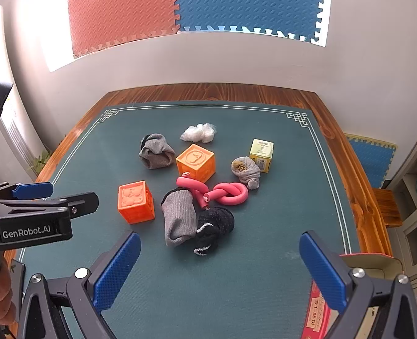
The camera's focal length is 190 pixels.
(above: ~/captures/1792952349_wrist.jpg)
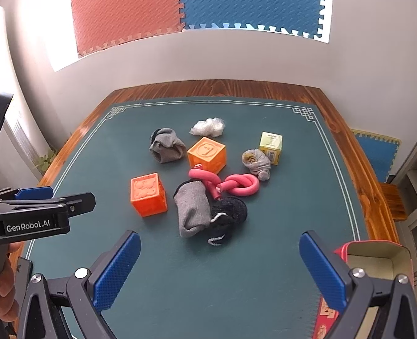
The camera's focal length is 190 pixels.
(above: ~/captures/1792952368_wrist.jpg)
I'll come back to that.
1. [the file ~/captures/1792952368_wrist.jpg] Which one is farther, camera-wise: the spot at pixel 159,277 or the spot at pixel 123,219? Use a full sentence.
From the camera's viewpoint, the farther of the spot at pixel 159,277 and the spot at pixel 123,219 is the spot at pixel 123,219.
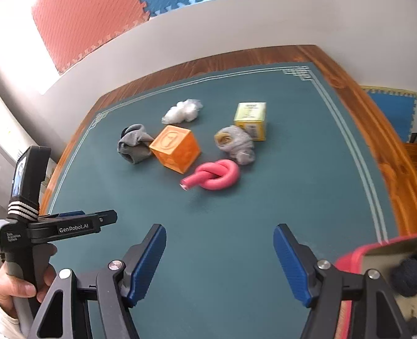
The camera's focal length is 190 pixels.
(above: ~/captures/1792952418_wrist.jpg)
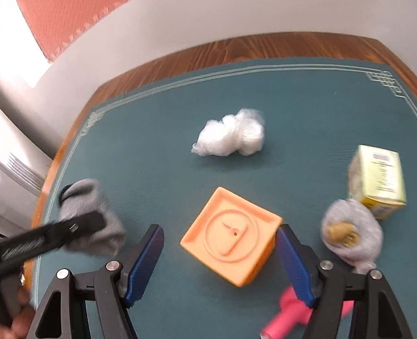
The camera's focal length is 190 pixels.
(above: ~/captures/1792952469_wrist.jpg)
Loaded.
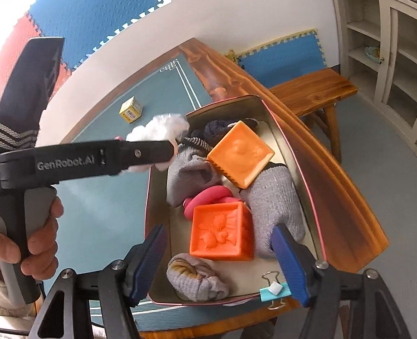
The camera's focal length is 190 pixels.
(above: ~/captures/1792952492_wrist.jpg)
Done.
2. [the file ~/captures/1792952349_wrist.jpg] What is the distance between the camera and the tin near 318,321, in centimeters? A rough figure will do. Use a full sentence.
The tin near 318,321 appears at a camera distance of 16 centimetres.
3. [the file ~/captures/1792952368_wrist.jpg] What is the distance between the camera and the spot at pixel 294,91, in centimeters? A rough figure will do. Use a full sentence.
The spot at pixel 294,91 lies at roughly 65 centimetres from the camera.
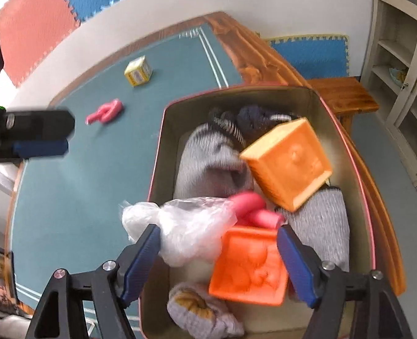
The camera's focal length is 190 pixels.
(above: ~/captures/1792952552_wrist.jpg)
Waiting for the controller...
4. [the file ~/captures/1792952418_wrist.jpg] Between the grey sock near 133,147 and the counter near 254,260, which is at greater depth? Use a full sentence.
Comparing how far the grey sock near 133,147 and the counter near 254,260 are from the camera, the farther is the grey sock.
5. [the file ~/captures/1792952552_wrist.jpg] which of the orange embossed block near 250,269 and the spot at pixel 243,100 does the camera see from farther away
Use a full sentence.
Ranking the orange embossed block near 250,269 and the spot at pixel 243,100 by depth, the farther comes out as the spot at pixel 243,100.
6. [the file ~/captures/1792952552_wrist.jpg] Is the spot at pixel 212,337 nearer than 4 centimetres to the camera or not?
nope
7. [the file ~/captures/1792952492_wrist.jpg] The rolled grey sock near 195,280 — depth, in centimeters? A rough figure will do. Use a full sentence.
Relative to the camera, the rolled grey sock near 195,280 sits at a depth of 17 centimetres.
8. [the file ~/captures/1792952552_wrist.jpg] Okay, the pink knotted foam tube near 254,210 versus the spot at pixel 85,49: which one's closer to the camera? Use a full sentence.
In the comparison between the pink knotted foam tube near 254,210 and the spot at pixel 85,49, the closer to the camera is the pink knotted foam tube near 254,210.
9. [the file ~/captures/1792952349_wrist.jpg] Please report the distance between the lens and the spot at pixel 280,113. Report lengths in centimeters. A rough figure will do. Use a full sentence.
Looking through the camera, the spot at pixel 280,113 is about 56 centimetres away.
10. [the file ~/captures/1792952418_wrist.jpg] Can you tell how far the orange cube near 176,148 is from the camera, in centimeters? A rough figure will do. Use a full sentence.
The orange cube near 176,148 lies at roughly 28 centimetres from the camera.
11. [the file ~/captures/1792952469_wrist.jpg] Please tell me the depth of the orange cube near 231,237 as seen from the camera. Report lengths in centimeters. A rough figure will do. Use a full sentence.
The distance from the camera to the orange cube near 231,237 is 12 centimetres.
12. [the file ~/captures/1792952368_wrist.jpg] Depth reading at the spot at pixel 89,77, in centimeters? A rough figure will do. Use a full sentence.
The z-distance from the camera to the spot at pixel 89,77 is 77 centimetres.
